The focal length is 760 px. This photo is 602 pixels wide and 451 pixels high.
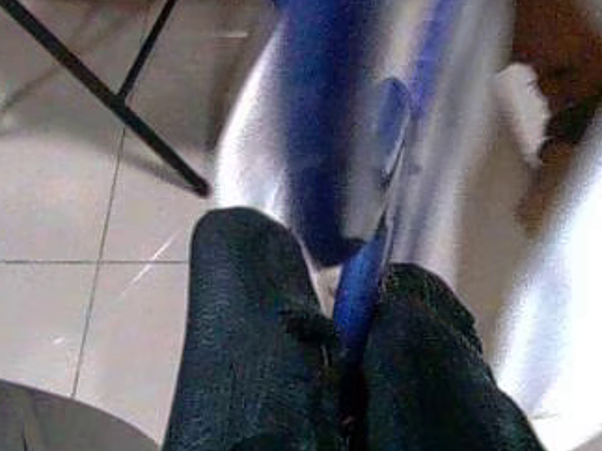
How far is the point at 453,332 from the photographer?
0.252ft

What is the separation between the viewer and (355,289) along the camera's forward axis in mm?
82

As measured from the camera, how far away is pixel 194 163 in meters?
1.08

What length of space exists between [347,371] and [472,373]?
0.040ft

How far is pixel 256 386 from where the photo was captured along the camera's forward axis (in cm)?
6.3

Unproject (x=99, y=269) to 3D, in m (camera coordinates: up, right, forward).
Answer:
(-0.059, -0.271, 0.994)

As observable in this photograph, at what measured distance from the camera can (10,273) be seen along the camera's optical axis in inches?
39.49

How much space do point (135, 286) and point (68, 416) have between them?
1.931 ft

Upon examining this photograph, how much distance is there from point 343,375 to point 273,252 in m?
0.02

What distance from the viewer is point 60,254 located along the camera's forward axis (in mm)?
1011

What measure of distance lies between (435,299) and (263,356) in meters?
0.03

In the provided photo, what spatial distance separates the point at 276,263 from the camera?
0.256ft

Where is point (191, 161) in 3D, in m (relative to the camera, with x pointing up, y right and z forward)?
(0.093, -0.161, 1.084)

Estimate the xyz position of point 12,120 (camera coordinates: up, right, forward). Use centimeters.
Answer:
(16.6, -45.7, 115.8)

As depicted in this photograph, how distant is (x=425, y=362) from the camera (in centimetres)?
7.0

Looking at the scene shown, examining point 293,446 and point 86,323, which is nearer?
point 293,446

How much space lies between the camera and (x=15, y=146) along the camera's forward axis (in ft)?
3.69
